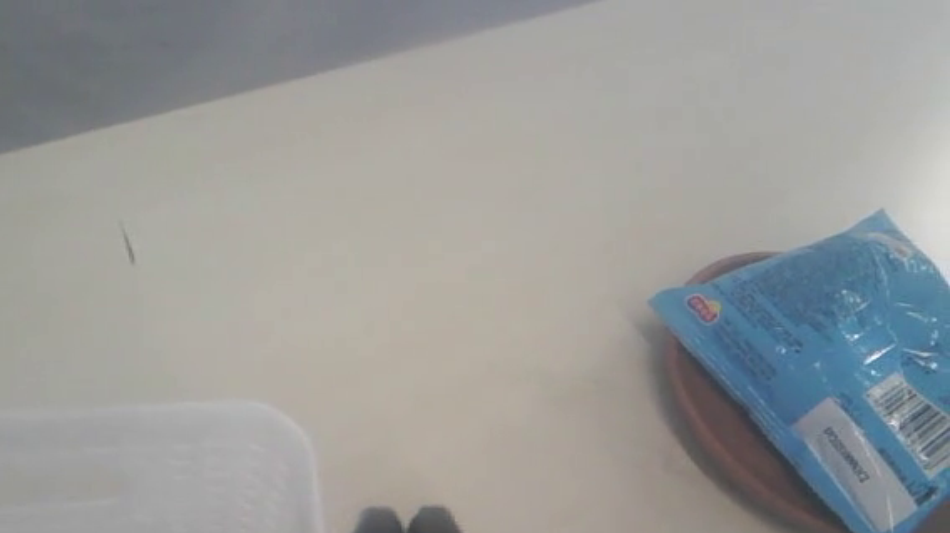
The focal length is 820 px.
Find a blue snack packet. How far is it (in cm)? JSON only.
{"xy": [825, 335], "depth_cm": 32.5}
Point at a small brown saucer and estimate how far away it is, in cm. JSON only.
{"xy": [733, 441], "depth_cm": 32.8}
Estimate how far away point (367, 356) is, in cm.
33.6
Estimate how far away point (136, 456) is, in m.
0.215
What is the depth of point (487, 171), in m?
0.417
